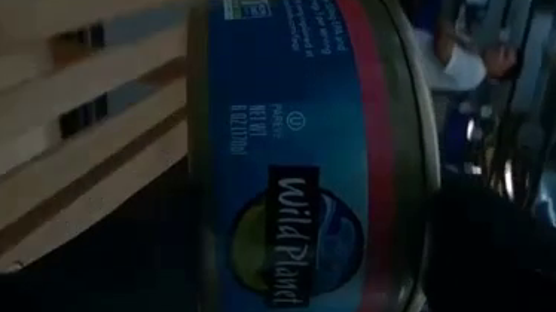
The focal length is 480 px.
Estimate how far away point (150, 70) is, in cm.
20.6
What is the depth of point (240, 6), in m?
0.102
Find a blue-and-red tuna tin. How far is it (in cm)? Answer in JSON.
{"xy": [314, 159], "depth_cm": 8.5}
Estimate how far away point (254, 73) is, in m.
0.090
